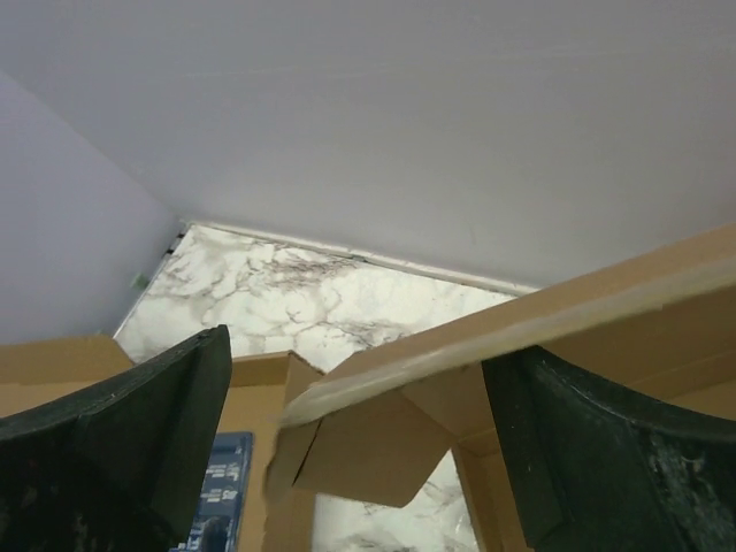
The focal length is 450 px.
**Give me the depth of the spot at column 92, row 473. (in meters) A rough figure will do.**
Approximately 0.08 meters.

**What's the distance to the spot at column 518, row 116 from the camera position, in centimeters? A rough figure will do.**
It's about 26 centimeters away.

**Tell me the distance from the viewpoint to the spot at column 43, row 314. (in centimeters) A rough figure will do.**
That's 60 centimeters.

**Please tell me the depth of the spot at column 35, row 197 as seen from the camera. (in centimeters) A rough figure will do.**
About 56 centimeters.

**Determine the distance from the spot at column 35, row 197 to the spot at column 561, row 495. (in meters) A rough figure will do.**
Estimated: 0.68 meters.

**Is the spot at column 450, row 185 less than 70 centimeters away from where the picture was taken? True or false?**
true

